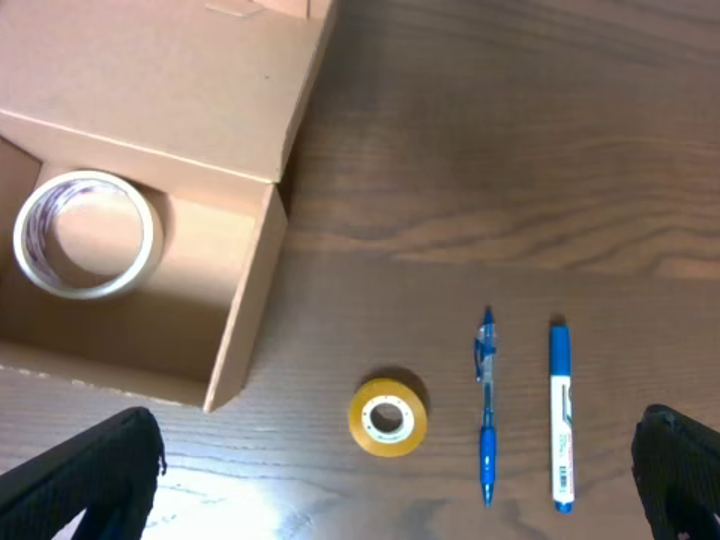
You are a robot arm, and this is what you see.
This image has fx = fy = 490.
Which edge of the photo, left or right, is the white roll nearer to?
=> Left
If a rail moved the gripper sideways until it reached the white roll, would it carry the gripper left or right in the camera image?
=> Left
